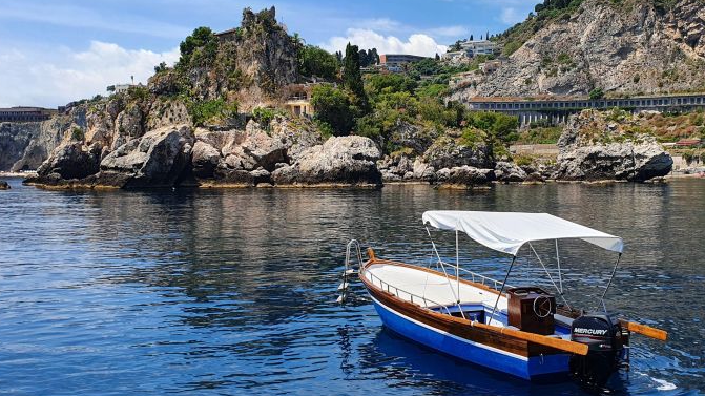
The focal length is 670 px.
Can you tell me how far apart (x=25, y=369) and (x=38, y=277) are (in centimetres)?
1542

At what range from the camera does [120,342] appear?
22358mm

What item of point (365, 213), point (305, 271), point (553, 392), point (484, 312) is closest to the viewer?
point (553, 392)

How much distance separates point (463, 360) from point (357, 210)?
4595cm

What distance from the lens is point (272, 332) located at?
23471mm

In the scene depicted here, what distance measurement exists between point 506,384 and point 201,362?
8942mm

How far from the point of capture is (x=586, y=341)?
1714 centimetres

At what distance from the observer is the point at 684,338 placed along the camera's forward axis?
2173 centimetres

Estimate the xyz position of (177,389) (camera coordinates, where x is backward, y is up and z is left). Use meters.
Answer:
(-17.96, -5.07, 4.65)

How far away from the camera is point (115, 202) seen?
79.6 meters

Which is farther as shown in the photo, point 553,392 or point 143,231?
point 143,231

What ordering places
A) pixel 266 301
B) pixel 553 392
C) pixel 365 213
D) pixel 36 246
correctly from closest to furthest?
pixel 553 392
pixel 266 301
pixel 36 246
pixel 365 213

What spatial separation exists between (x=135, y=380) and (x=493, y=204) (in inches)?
2215

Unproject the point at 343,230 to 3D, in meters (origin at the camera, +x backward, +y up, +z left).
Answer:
(-50.31, -2.45, 0.69)

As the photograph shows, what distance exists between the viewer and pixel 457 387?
716 inches

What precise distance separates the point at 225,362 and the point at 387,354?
16.4 feet

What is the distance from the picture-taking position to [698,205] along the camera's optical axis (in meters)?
69.0

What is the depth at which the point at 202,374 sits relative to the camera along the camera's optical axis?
19.1m

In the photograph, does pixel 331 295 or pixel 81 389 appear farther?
pixel 331 295

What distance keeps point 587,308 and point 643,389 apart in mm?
8649

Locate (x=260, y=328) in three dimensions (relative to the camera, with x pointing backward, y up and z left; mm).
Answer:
(-24032, -4647, 3287)

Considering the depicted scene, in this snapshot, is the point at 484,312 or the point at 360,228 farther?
the point at 360,228

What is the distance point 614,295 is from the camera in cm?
2817
